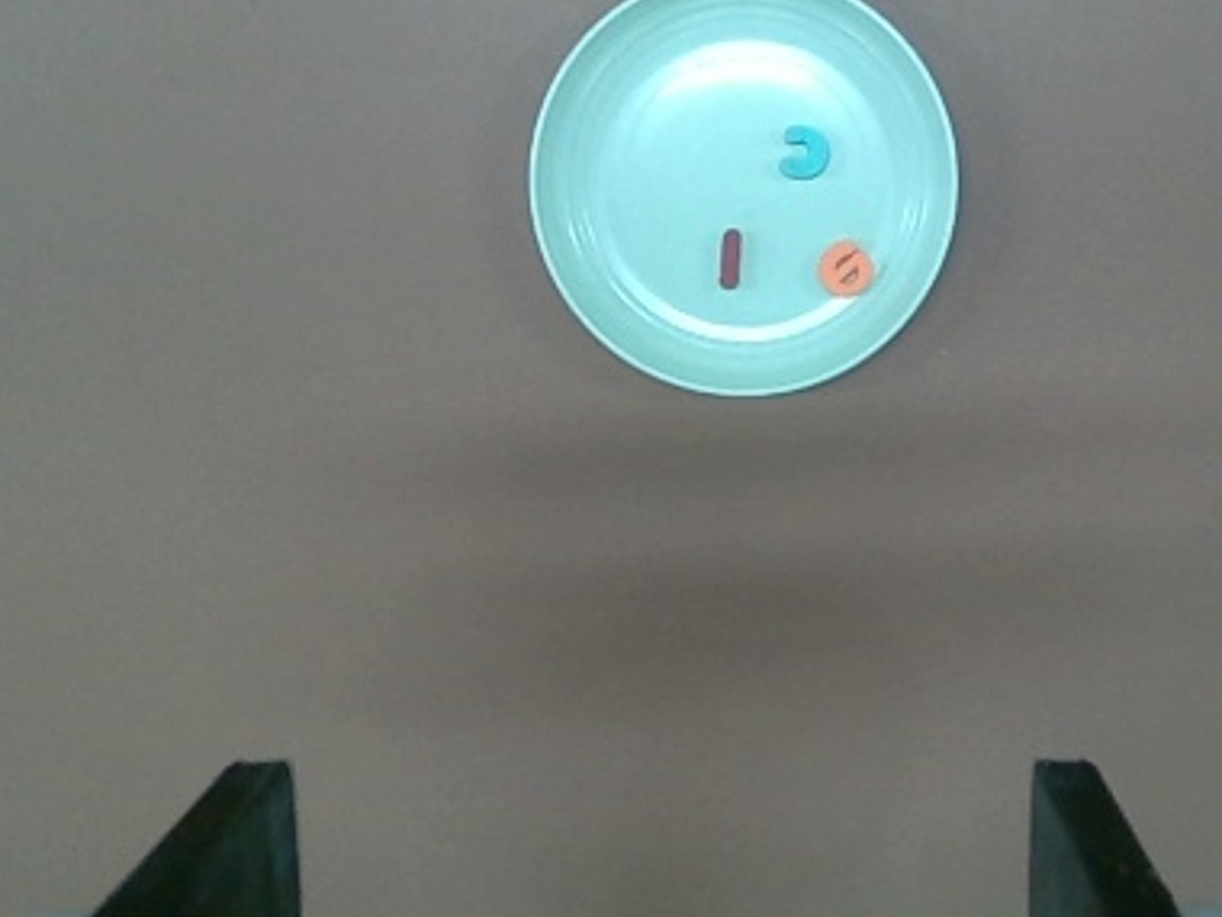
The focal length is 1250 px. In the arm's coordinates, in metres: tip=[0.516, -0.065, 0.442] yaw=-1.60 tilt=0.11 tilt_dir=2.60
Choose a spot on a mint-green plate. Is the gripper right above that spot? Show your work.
Mint-green plate: at (660, 156)
Where the gripper would land: (773, 280)
Error right in the picture: about -0.053 m
Error up in the picture: about 0.059 m
Picture right, in the arm's axes = (cos(yaw), sin(yaw)) = (cos(-1.60), sin(-1.60)) = (-0.029, -1.000)
Picture up, in the arm's axes = (-sin(yaw), cos(yaw)) = (1.000, -0.029)
Move = error right * picture right + error up * picture up = -0.053 * (-0.029, -1.000) + 0.059 * (1.000, -0.029) = (0.061, 0.051) m
New position = tip + move = (0.516, -0.065) + (0.061, 0.051) = (0.577, -0.014) m
Length of the move = sqrt(0.061^2 + 0.051^2) = 0.080 m
Lined up (within 0.02 m)? 0.080 >= 0.02, so no
